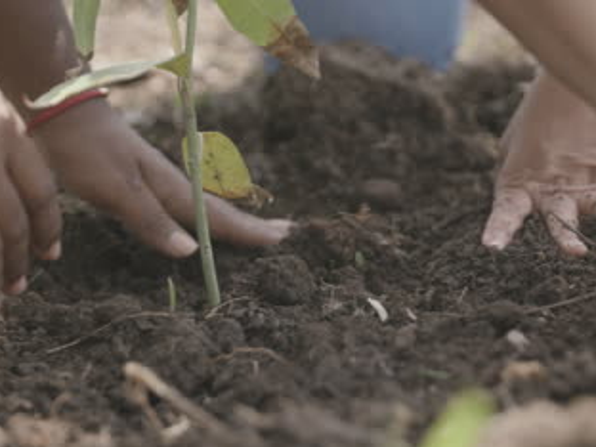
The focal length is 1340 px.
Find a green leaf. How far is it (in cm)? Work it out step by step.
Position in the image: (109, 79)
Endpoints: (27, 104), (188, 58)
Span in the image = sqrt((188 - 27)**2 + (104 - 58)**2) = 167 px
Physical span ~ 8.9 cm
Depth = focal length * physical span / span in the image = 1340 * 8.9 / 167 = 71.4 cm
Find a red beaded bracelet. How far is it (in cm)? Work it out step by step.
Position in the image: (63, 107)
Endpoints: (27, 127), (106, 88)
Span in the image = sqrt((106 - 27)**2 + (127 - 88)**2) = 88 px
Physical span ~ 5.7 cm
Depth = focal length * physical span / span in the image = 1340 * 5.7 / 88 = 86.8 cm
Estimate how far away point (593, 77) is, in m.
0.708
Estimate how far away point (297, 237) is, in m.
0.959
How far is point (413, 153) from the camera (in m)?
1.165
